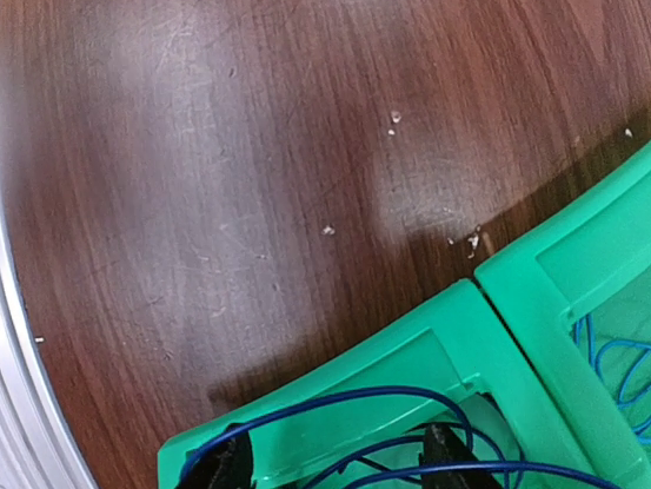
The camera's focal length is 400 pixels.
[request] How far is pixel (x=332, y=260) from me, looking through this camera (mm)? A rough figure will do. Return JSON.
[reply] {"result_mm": 135}
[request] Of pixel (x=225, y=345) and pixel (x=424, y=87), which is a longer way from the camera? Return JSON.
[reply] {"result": "pixel (x=225, y=345)"}
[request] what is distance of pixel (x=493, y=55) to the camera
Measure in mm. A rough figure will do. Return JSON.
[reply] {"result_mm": 119}
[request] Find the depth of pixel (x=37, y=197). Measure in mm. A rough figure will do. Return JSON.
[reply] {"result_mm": 147}
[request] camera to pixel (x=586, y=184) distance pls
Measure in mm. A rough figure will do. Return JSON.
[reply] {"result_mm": 120}
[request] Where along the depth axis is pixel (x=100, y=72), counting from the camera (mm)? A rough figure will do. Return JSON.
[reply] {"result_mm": 136}
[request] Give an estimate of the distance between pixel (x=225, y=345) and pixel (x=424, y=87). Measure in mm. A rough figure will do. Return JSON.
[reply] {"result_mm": 116}
